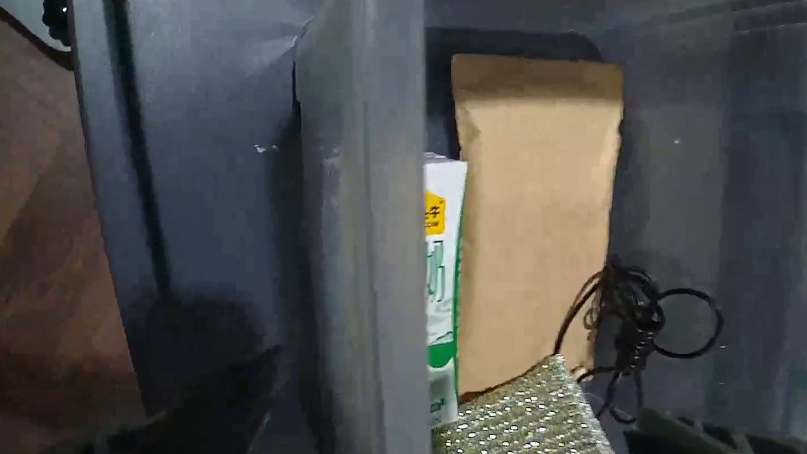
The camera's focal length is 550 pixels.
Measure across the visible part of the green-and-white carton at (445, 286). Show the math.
Actual size: about 12.6 cm
Edge pixels: (445, 157), (445, 423)
Size in pixels = 423 - 157 = 266 px
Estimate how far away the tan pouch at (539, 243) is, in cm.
28.4
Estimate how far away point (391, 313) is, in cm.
8.7
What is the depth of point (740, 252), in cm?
24.2
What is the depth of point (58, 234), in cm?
88.3
